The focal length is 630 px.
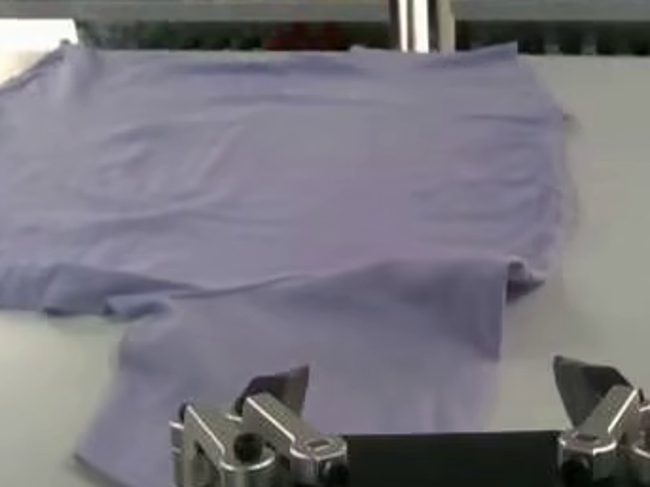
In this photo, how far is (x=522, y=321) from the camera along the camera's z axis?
32.0 cm

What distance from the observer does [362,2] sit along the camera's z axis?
1128 mm

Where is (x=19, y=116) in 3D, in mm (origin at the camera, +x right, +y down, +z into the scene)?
(-274, -116, 617)

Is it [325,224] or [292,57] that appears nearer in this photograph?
[325,224]

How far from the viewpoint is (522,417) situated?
27.1 centimetres

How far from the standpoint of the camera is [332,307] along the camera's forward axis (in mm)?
345

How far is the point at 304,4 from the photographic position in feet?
3.815

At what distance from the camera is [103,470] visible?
0.280 m

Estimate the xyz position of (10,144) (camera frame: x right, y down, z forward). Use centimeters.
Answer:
(-25.8, -8.2, 56.5)

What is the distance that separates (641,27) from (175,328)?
119.5 cm

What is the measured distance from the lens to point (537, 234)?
1.240 ft

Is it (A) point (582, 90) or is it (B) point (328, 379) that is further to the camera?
(A) point (582, 90)

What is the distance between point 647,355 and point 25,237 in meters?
0.382

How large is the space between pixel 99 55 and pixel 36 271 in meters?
0.424

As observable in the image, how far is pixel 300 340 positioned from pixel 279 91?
13.29 inches

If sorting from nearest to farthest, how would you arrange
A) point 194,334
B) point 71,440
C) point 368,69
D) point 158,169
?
point 71,440 → point 194,334 → point 158,169 → point 368,69

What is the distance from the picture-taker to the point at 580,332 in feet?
1.008

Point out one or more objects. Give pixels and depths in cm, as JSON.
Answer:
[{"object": "sleeve", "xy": [319, 343], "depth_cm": 32.5}]
